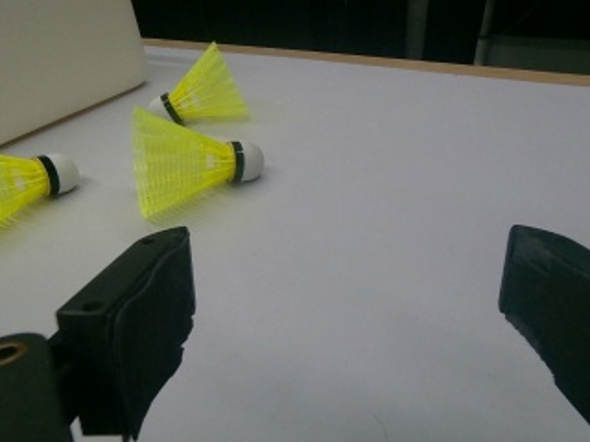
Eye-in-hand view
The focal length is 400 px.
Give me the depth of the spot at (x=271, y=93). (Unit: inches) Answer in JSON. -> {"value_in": 15.9}
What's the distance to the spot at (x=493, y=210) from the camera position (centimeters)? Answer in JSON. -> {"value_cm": 22.6}
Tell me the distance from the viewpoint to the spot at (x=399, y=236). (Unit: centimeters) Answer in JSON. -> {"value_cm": 21.5}
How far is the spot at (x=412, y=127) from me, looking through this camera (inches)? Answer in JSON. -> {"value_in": 12.5}
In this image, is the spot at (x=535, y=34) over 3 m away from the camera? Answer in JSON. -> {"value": false}
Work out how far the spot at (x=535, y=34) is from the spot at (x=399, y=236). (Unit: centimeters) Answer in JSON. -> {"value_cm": 161.9}
